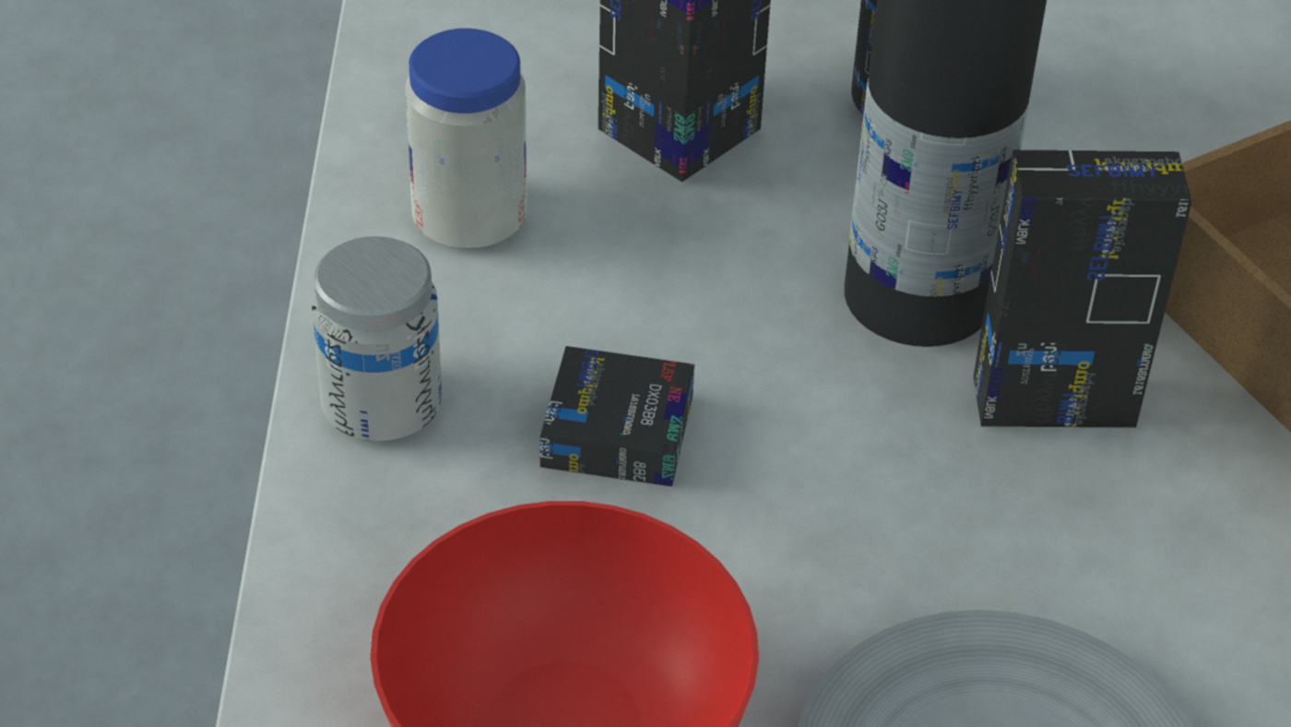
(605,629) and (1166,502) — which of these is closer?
(605,629)

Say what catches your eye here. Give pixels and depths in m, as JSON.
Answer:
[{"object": "jar", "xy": [376, 339], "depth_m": 1.266}]

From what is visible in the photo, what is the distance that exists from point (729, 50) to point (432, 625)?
435 mm

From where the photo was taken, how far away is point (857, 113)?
1539 mm

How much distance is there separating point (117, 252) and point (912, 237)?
5.333ft

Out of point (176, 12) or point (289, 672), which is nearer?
point (289, 672)

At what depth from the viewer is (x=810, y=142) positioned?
59.75 inches

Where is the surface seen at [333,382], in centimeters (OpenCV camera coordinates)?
(-16.8, 1.0, 129.7)

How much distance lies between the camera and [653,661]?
1.210 m

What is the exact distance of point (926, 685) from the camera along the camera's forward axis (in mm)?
1207

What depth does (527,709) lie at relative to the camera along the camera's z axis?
3.918 ft

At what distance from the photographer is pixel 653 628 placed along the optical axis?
121.5cm

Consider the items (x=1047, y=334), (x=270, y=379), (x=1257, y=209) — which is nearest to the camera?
(x=1047, y=334)

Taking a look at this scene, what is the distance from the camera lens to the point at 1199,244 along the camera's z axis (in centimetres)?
136.3

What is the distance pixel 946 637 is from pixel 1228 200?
1.222 feet

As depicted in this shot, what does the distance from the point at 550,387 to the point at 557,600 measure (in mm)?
170

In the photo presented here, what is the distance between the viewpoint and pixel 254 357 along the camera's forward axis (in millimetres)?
2658

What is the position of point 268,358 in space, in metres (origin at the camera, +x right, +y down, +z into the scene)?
(-0.415, -0.006, 2.658)
